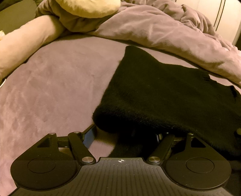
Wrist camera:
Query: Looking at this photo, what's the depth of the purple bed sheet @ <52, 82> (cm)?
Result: About 21.4 centimeters from the camera.
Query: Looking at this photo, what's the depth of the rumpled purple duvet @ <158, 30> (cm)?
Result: About 32.7 centimeters from the camera.
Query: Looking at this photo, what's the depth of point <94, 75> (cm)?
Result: About 24.0 centimeters from the camera.
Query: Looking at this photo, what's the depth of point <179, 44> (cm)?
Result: About 31.0 centimeters from the camera.
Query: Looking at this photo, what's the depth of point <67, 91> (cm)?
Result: About 20.6 centimeters from the camera.
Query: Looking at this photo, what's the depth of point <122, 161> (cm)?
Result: About 6.1 centimeters from the camera.
